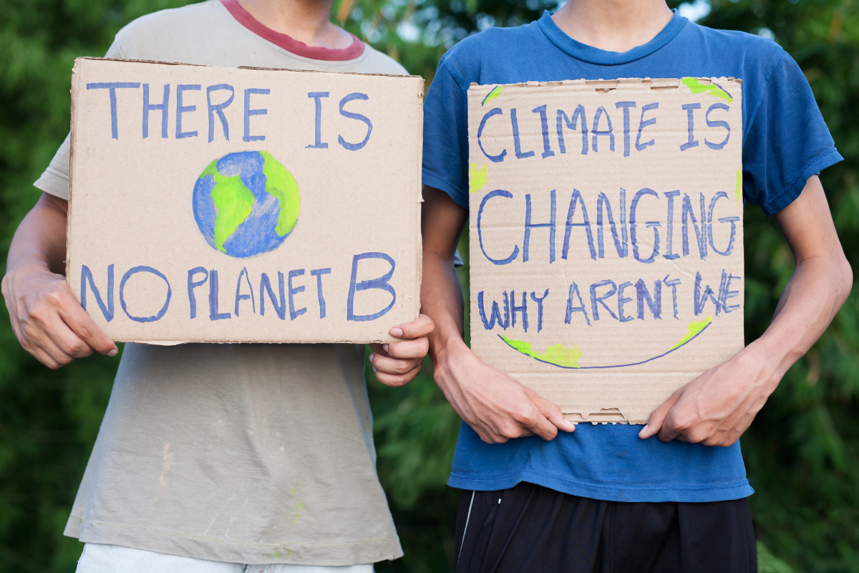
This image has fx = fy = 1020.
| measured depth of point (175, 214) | 1.27 meters |
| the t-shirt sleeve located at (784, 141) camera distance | 1.33 meters |
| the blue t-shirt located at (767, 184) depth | 1.35 meters |
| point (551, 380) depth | 1.29 meters |
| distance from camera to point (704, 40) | 1.35 meters |
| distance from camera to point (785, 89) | 1.33 meters |
